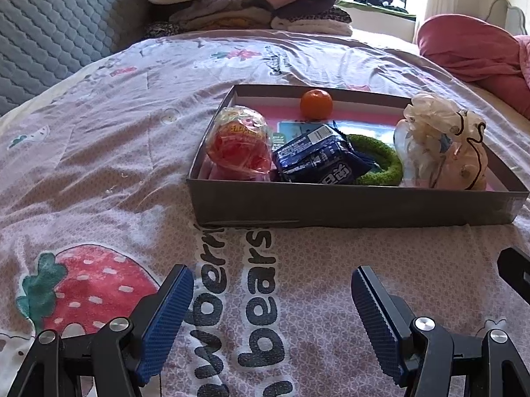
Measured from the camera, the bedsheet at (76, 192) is 20.3 cm away.
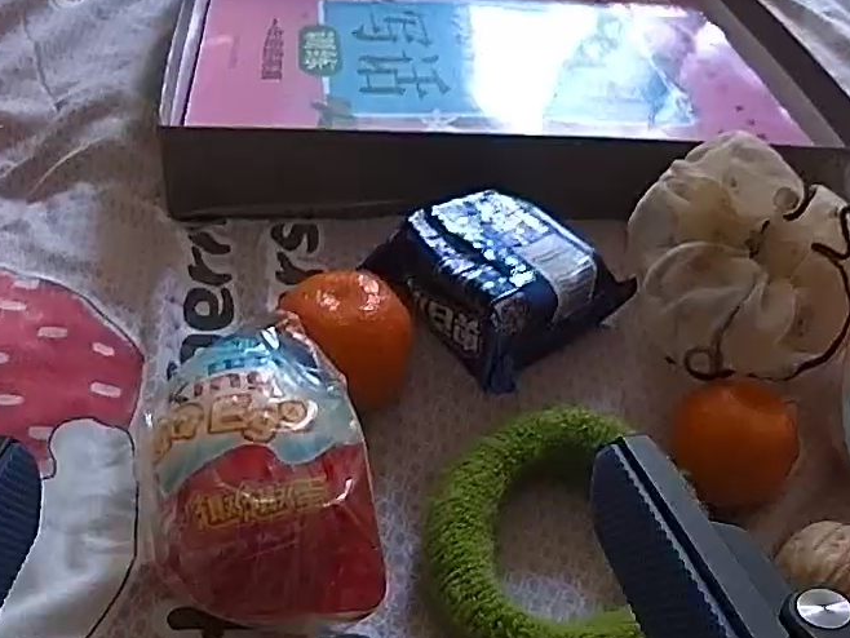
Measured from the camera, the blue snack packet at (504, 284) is 21.9 cm away.
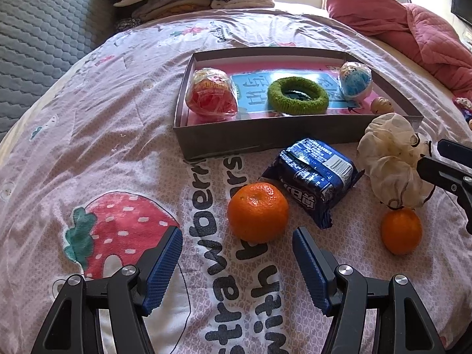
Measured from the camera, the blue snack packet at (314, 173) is 13.3 cm away.
